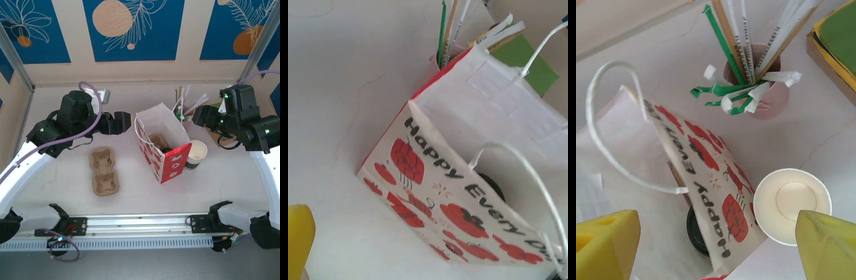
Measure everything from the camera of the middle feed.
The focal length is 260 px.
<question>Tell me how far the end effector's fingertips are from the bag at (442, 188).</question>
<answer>The fingertips are 15.5cm from the bag at (442, 188).</answer>
